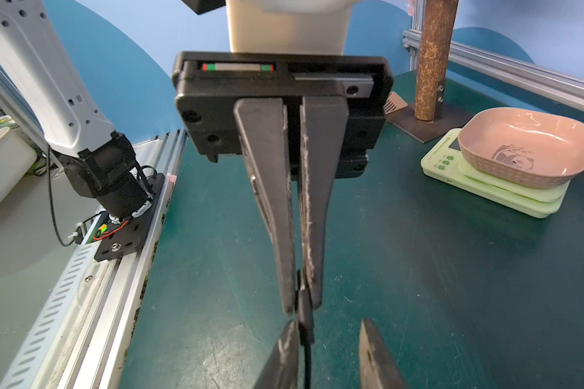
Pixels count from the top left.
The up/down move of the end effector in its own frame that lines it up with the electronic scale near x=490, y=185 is 2.5 inches down.
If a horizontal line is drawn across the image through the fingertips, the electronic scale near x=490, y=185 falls above it.
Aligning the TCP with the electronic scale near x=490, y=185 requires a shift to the right.
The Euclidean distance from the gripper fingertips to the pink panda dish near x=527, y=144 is 17.3 inches.
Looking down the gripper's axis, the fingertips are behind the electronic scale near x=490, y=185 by 10.4 inches.
